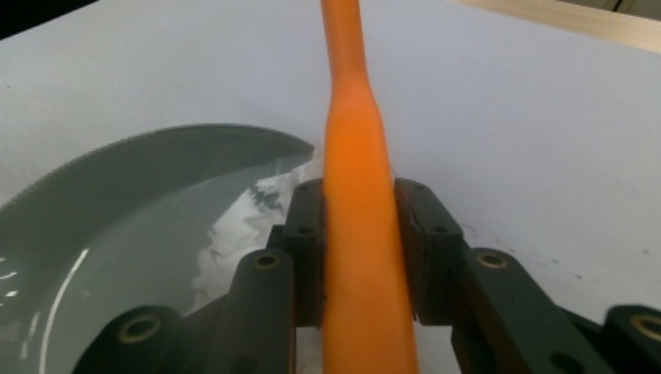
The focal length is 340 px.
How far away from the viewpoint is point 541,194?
6.95 inches

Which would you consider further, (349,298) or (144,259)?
(144,259)

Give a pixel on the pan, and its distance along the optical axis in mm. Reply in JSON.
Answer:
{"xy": [141, 203], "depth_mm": 183}

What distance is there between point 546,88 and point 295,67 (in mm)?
181

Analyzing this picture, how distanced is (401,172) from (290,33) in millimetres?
184

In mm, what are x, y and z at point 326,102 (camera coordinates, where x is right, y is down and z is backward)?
(-2, -59, -237)

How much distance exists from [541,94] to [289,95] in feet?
0.570

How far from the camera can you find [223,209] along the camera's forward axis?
0.177 meters

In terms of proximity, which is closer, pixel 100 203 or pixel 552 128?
pixel 100 203

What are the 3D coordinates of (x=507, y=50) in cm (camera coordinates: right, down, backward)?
(13.8, -10.6, -26.2)

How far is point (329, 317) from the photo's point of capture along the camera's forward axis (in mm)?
77

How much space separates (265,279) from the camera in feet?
0.211

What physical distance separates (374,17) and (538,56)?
14.0 centimetres

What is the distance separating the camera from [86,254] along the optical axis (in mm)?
167

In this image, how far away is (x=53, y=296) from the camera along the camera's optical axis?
15.4cm

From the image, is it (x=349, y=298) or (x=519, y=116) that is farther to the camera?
(x=519, y=116)

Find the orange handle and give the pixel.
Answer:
(354,156)

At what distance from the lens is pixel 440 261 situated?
0.075 m

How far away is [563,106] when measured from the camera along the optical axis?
0.219 m
